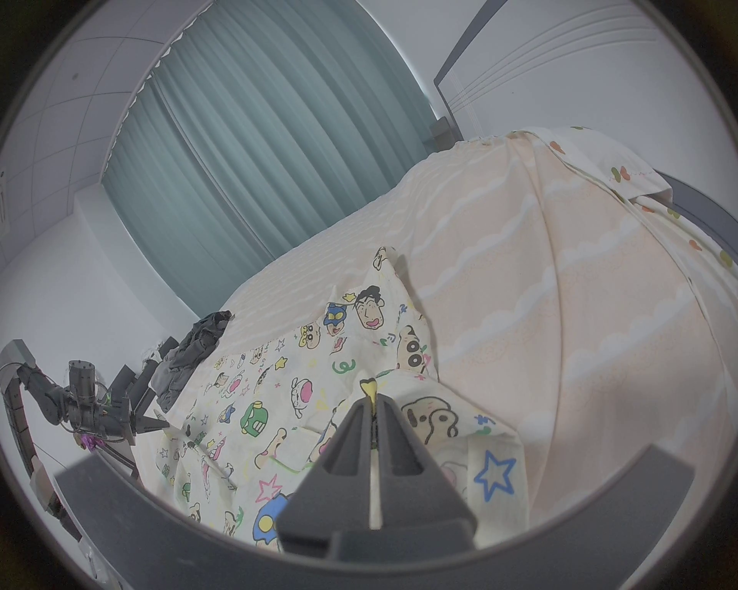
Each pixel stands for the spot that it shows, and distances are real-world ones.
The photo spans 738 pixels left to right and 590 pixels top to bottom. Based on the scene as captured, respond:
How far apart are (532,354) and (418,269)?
0.547ft

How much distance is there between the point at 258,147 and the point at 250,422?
172.4 centimetres

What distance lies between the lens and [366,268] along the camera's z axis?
1.218 ft

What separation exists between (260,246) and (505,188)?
1.858 metres

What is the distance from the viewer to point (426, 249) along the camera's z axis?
24.9cm

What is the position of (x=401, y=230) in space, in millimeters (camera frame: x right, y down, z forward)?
(69, -131, 393)

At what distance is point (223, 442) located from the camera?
0.194 metres

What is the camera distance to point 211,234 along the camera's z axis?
153.8 cm

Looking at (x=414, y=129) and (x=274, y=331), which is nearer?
(x=274, y=331)

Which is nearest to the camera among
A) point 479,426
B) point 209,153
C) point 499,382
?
point 479,426

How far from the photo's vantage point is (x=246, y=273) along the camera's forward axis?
1.789 meters

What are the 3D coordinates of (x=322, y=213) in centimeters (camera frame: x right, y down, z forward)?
(-35.7, -64.2, 148.9)

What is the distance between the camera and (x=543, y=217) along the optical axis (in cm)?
13.8

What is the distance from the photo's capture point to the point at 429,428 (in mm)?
96

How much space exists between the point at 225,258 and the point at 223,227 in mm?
320

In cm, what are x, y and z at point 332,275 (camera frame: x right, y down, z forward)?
(-8.3, -4.5, 46.5)

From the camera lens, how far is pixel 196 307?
2055 mm

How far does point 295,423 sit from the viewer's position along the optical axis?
19.1 cm

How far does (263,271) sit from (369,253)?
47.91 inches

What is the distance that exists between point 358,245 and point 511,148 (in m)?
0.403

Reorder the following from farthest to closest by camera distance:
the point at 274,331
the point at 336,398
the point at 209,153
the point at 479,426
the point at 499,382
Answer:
the point at 209,153, the point at 274,331, the point at 336,398, the point at 499,382, the point at 479,426

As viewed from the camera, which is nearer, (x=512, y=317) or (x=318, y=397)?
(x=512, y=317)

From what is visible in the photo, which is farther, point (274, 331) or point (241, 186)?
point (241, 186)
